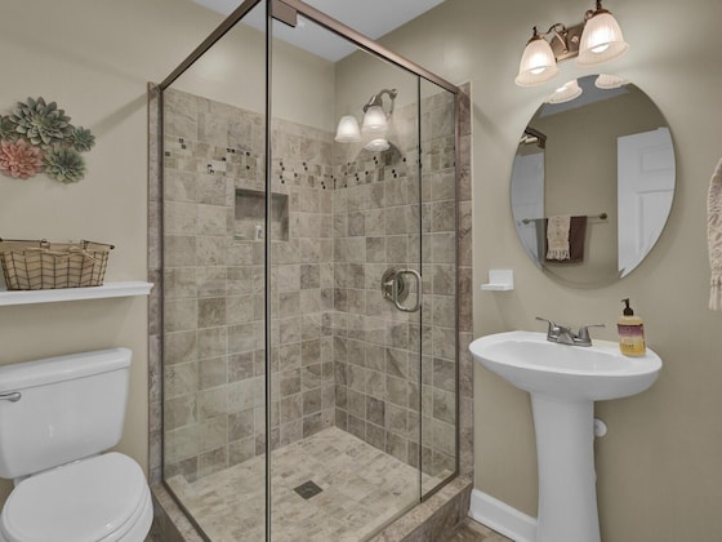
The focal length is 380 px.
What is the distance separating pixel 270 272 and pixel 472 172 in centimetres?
118

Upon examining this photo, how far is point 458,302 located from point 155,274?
1.57 meters

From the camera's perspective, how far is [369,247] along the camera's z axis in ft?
6.39

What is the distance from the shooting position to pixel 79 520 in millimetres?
1155

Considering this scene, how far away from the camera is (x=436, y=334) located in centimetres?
201

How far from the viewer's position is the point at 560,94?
5.48 feet

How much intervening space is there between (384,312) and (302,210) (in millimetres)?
717

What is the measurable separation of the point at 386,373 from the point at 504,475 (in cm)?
75

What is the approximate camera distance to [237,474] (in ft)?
5.24

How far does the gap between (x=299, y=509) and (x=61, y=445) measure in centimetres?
106

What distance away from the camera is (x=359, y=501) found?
1.85m

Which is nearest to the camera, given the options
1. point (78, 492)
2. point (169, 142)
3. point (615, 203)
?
point (78, 492)

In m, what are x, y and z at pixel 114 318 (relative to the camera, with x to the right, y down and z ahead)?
(-1.17, 0.22, 1.77)

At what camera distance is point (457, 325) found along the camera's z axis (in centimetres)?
204

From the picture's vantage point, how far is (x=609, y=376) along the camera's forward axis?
1.23 meters

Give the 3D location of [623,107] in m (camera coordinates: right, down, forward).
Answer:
(1.03, -0.64, 1.53)

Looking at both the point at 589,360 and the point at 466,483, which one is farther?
the point at 466,483

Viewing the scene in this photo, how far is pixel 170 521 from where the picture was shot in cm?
163

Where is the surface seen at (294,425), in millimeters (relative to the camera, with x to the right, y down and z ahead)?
(-399, 920, 2261)

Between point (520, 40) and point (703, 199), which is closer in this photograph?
point (703, 199)

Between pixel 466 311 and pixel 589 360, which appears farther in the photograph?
pixel 466 311

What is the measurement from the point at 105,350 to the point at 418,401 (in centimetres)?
153

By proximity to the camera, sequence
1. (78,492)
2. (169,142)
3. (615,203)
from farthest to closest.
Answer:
(169,142) → (615,203) → (78,492)
